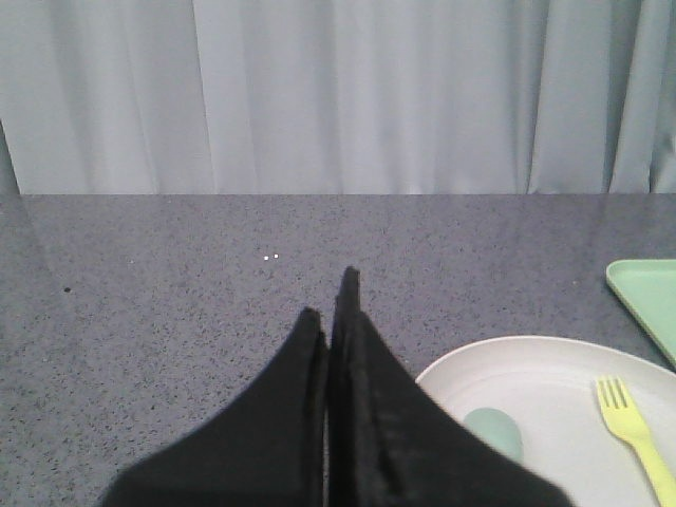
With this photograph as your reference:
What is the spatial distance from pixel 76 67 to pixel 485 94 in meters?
0.531

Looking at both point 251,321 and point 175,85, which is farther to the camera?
point 175,85

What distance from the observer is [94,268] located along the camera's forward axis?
569mm

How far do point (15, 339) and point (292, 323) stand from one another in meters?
0.245

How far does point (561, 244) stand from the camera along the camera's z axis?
23.44 inches

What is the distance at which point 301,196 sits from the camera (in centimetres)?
73.5

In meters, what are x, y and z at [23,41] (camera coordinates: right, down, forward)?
(-0.404, -0.242, 0.669)

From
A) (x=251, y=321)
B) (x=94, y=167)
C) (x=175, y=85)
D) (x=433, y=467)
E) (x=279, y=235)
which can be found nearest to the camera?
(x=433, y=467)

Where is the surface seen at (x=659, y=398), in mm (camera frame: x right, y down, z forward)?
(228, 120, 371)

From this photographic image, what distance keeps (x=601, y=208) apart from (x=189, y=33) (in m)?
0.571

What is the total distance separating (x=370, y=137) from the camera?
2.310ft

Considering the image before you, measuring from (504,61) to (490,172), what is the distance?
0.147 metres

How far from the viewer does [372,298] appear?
50.6 centimetres

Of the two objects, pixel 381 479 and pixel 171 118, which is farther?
pixel 171 118

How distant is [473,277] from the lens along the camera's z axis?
0.536 m

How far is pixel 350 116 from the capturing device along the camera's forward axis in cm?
69.3

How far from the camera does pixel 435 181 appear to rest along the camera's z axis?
28.70 inches

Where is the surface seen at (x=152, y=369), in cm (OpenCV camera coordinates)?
(-15.2, 11.3, 42.5)

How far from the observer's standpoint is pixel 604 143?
68.9 cm

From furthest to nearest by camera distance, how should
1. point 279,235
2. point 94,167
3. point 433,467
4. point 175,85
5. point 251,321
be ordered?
point 94,167 → point 175,85 → point 279,235 → point 251,321 → point 433,467

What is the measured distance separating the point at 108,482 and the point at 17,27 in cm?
59.3

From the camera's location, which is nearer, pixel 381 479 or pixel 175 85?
pixel 381 479

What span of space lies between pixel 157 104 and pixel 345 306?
0.652m
